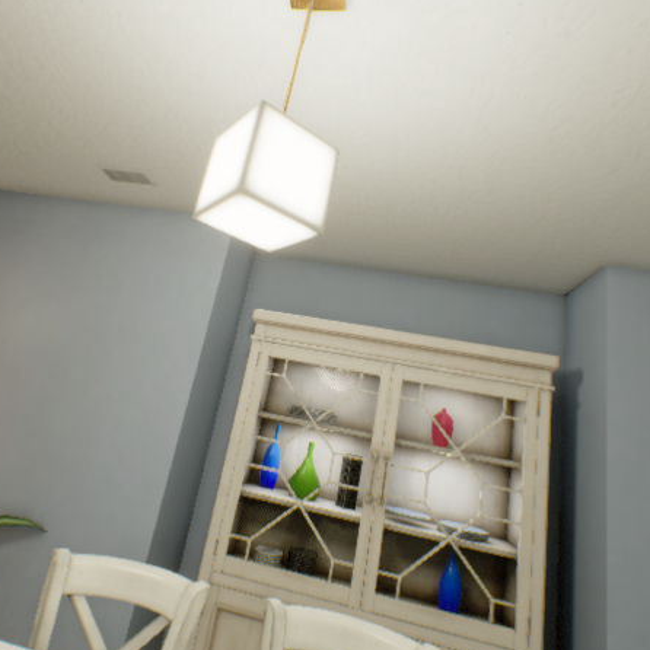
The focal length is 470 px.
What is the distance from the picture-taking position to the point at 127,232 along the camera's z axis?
2.63 m

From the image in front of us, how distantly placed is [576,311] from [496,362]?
0.73m

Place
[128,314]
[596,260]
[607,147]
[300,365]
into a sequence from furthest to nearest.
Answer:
[300,365] → [128,314] → [596,260] → [607,147]

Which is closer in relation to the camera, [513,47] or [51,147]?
[513,47]

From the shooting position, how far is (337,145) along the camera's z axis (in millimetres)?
1756

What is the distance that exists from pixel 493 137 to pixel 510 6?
511 millimetres

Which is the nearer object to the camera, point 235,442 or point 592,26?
point 592,26

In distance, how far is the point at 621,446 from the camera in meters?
2.17

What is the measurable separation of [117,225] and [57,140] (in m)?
0.64

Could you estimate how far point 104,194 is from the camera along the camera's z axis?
2581 millimetres

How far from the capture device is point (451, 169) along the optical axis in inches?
70.6

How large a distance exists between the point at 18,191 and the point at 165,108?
65.9 inches

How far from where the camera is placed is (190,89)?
1.58 m

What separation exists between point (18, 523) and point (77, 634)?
1.83ft

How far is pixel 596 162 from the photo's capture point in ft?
5.30

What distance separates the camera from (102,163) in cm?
222

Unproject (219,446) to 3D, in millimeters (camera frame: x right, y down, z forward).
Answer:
(-634, 708, 2817)

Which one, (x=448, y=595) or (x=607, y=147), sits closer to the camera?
(x=607, y=147)

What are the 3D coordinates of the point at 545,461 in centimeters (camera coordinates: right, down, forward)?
(98, 60, 220)

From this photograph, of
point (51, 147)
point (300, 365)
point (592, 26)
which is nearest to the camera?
point (592, 26)

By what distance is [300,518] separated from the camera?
259 centimetres

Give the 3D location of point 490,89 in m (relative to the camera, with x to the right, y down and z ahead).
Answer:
(0.49, -0.71, 1.36)

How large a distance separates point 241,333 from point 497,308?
62.7 inches
